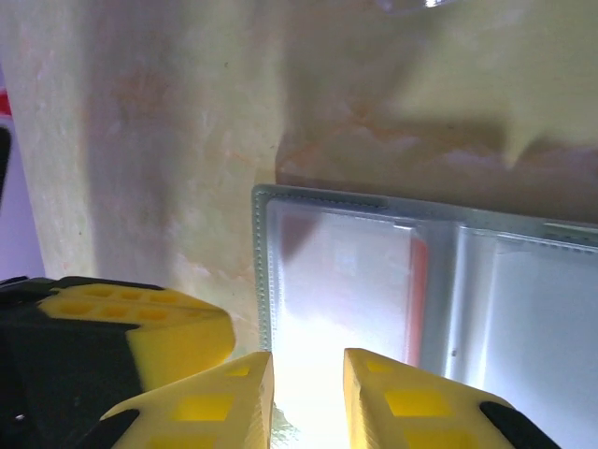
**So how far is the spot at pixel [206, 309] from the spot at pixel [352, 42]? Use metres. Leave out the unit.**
0.107

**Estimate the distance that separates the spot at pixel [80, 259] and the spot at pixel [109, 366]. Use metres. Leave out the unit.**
0.299

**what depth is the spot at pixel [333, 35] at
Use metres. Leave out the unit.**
0.118

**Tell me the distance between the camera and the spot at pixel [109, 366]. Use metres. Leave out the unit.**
0.108

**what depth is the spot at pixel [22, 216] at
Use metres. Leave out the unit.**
0.514

